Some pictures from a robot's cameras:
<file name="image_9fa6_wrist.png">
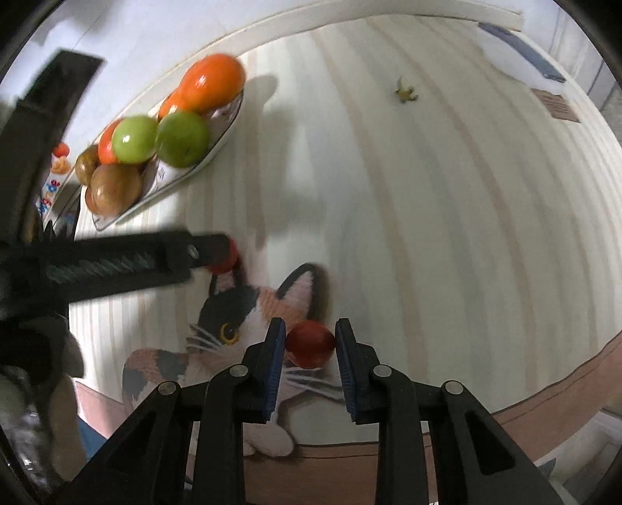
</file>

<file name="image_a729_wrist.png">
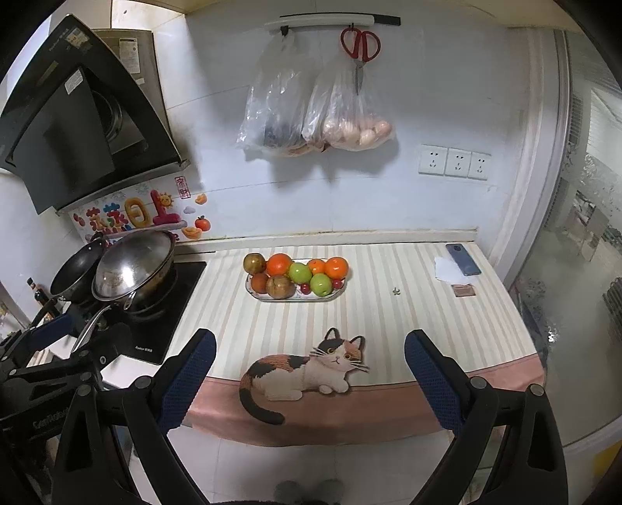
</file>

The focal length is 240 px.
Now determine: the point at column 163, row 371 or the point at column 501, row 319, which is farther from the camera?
the point at column 501, row 319
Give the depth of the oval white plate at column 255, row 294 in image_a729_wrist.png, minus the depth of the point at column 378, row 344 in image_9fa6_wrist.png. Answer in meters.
0.506m
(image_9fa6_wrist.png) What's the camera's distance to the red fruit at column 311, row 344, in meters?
roughly 0.115m
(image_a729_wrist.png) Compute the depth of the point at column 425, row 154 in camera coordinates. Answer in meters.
roughly 0.589m
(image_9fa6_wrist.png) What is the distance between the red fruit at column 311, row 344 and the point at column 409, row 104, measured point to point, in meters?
roughly 0.205m
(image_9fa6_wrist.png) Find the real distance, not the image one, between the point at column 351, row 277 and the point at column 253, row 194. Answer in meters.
roughly 0.103m
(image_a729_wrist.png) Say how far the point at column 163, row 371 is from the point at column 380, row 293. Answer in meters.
roughly 0.614m
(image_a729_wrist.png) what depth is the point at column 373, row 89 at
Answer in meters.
roughly 0.440m
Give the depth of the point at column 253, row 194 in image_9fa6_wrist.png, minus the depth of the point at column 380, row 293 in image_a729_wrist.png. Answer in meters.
-0.450m
